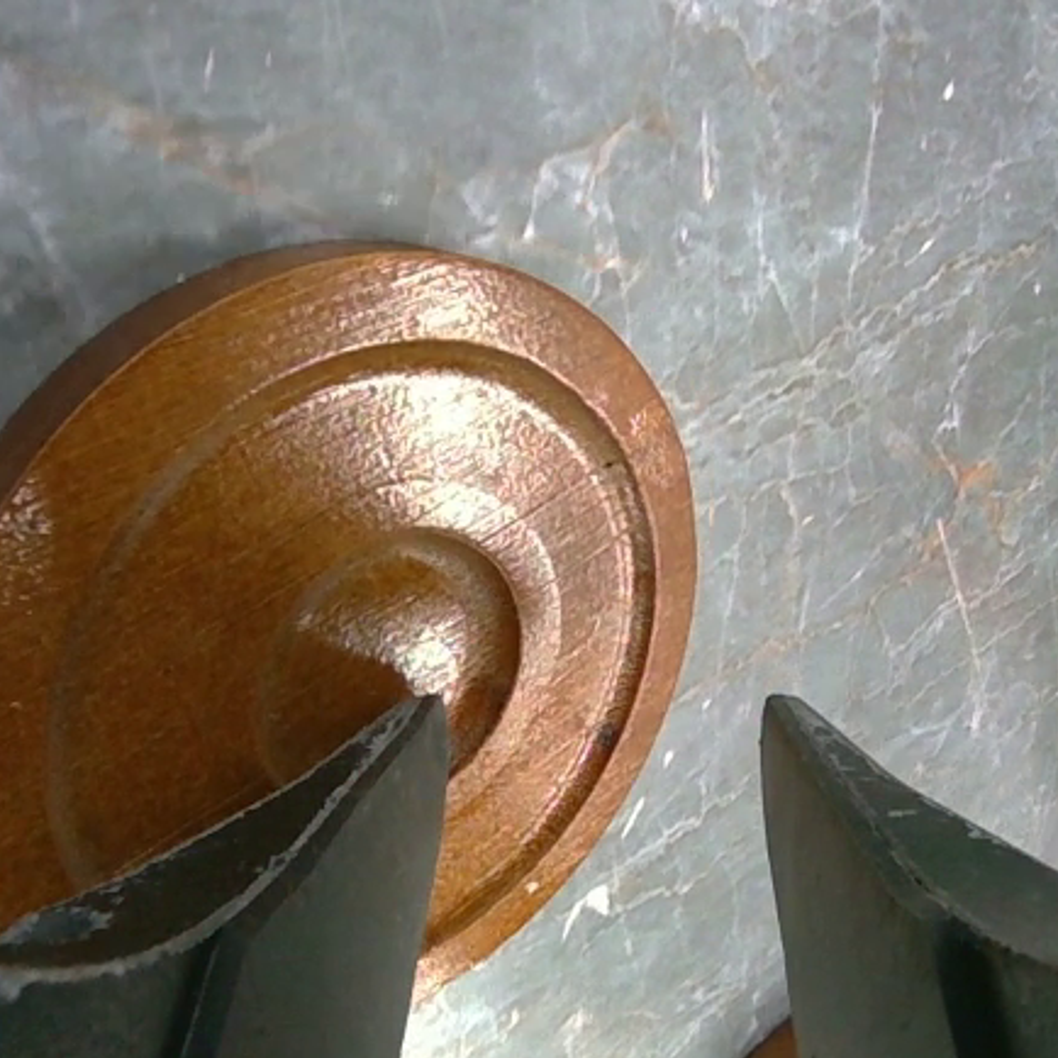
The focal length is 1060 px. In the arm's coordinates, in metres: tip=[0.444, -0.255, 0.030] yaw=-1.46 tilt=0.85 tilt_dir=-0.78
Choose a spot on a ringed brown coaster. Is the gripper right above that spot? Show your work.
Ringed brown coaster: at (323, 505)
Going straight down, the gripper lands at: (534, 685)
Gap right in the picture ≈ -0.032 m
Gap up in the picture ≈ 0.035 m
Picture right, in the arm's axes = (cos(yaw), sin(yaw)) = (cos(-1.46), sin(-1.46)) = (0.111, -0.994)
Picture up, in the arm's axes = (-sin(yaw), cos(yaw)) = (0.994, 0.111)
Move = gap right · picture right + gap up · picture up = -0.032 · (0.111, -0.994) + 0.035 · (0.994, 0.111) = (0.031, 0.036) m
Target = tip + move = (0.444, -0.255) + (0.031, 0.036) = (0.475, -0.219) m
Distance to move = √(0.031² + 0.036²) = 0.048 m
Lined up (within 0.02 m)? 0.048 ≥ 0.02, so no
